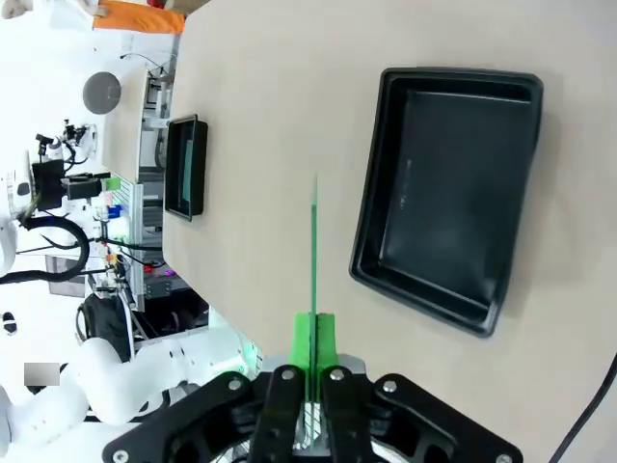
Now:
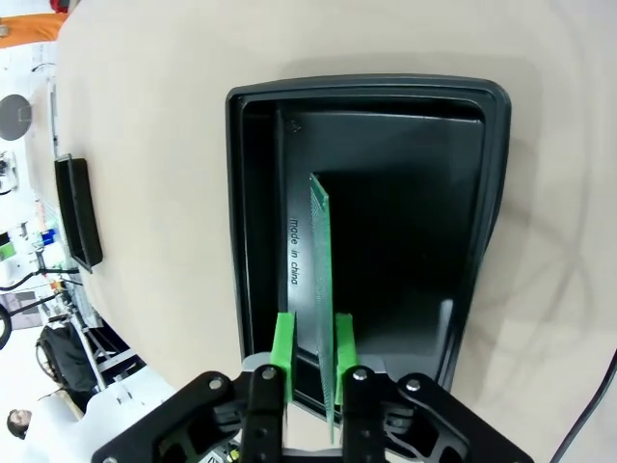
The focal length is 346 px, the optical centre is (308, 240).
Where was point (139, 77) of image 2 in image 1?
[286, 60]
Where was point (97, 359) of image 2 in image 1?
[135, 338]
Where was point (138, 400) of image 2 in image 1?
[189, 358]
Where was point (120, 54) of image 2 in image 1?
[267, 42]
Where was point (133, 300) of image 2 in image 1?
[226, 247]
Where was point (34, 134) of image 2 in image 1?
[119, 114]
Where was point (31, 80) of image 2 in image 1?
[120, 65]
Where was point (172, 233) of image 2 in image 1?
[294, 180]
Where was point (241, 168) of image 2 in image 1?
[382, 118]
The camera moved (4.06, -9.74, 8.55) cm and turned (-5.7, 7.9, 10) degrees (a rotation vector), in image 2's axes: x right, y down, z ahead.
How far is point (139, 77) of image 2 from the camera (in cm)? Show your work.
In image 1: (286, 60)
Lens distortion: too large to triangulate
Depth ≈ 28.3 cm
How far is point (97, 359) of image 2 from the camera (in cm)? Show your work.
In image 1: (135, 338)
Lens distortion: too large to triangulate
Depth ≈ 170.3 cm
